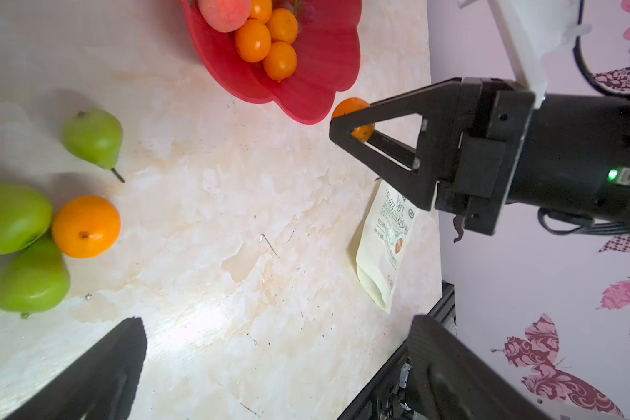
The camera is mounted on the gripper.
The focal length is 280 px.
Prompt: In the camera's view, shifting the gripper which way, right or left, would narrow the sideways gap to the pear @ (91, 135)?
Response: left

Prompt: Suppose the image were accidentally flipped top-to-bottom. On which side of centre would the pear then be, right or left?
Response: left

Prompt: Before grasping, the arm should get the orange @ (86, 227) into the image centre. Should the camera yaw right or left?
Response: left

